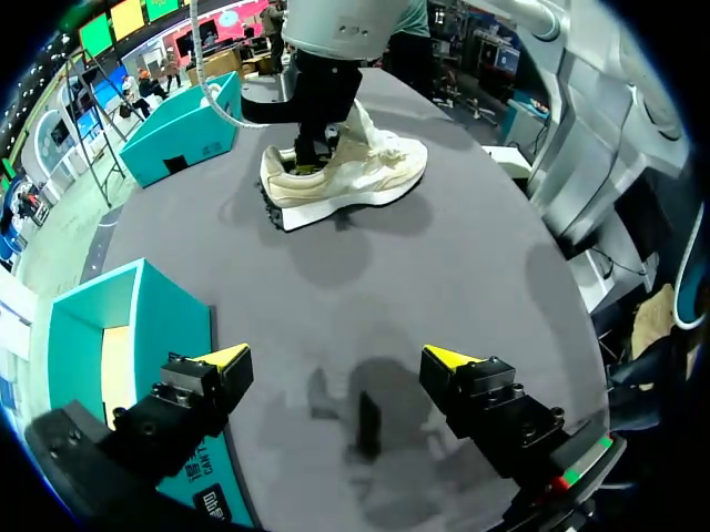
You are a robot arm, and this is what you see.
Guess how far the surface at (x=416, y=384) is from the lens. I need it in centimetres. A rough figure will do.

24

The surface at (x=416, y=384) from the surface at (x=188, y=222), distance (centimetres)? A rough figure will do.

46

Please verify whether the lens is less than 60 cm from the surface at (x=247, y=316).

Yes

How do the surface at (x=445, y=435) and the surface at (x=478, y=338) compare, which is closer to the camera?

surface at (x=445, y=435)

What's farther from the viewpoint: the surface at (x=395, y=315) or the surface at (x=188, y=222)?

surface at (x=188, y=222)

